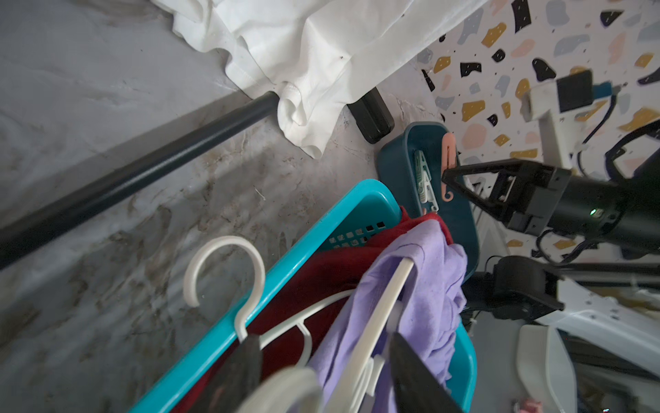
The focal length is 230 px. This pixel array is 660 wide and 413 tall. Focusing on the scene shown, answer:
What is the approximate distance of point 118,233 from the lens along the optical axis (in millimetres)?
183

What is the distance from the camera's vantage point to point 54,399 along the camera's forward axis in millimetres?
153

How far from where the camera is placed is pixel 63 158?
0.560 ft

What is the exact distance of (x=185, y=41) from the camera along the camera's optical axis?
23.1 centimetres

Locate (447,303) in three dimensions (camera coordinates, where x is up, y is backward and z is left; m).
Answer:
(-0.075, -0.211, -0.111)

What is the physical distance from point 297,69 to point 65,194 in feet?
0.742

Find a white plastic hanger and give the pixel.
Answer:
[259, 273]

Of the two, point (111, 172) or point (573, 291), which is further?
point (573, 291)

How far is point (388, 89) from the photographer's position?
1.417ft

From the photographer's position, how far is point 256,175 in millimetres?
257

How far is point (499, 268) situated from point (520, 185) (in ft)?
0.637

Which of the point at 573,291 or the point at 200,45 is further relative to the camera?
the point at 573,291

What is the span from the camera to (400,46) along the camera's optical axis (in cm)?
23.9

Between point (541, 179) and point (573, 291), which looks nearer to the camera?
point (541, 179)

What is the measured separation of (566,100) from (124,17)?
1.351 feet

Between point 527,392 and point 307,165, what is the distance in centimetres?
81.7

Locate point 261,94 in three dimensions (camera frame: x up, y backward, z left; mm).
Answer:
(133, -272, 76)

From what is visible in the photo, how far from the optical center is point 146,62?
20.9 centimetres
